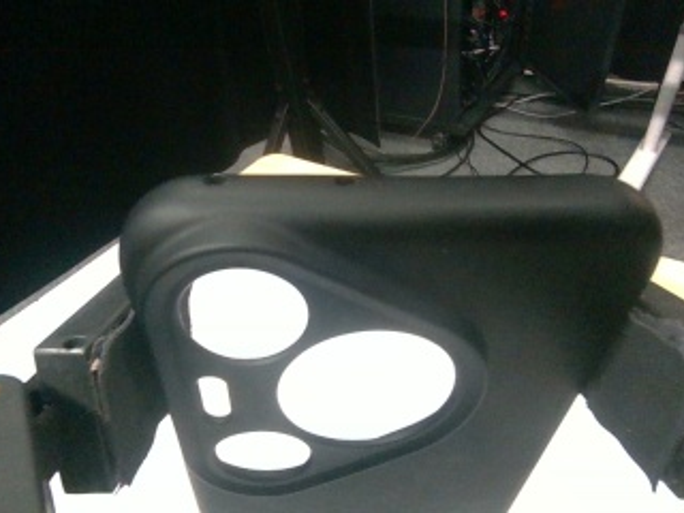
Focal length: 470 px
**depth of pixel (90,319)
Measure in millimetres. A rough figure will do. Number only.**
72

**How far into the scene is pixel (195,402), counting from the camera in millimetres? A rough figure will do. Number only.**
79

**Find the difference in distance from the camera, pixel (657,112) versus pixel (240,191). Measure in millimetres. A rough figure will do. Number only.**
1355

**Is pixel (178,54) more remote from the camera than pixel (372,379)? Answer yes or no.**
yes

**Where along the depth axis is pixel (30,317), counting from the camera in millimetres? A rough figure will do. Number only.**
432

